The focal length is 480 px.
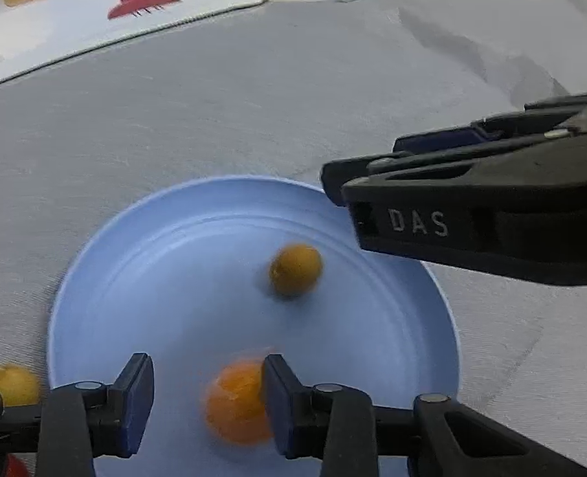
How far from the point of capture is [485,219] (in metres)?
0.10

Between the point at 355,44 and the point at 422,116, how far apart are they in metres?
0.11

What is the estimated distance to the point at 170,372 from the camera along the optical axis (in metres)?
0.22

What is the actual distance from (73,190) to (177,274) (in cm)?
9.4

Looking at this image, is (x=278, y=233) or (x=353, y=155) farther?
(x=353, y=155)

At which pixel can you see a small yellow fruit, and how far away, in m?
(294, 269), 0.253 m

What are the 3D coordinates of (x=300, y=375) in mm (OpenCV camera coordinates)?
(5, 68, 236)

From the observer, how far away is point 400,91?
16.29 inches

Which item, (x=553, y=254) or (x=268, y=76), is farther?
(x=268, y=76)

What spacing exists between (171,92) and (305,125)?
0.349 feet

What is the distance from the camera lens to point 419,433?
0.09 m

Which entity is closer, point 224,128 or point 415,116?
point 224,128

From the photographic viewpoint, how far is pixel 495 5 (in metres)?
0.65

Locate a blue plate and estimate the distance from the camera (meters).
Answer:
(172, 283), 0.249 meters

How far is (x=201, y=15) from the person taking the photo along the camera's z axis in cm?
43.1

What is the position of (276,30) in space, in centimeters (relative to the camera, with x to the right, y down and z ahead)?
(-1.1, -20.2, 43.7)

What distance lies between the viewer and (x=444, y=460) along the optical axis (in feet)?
0.24

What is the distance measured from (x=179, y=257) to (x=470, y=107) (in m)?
0.32

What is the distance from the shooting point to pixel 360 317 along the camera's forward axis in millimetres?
262
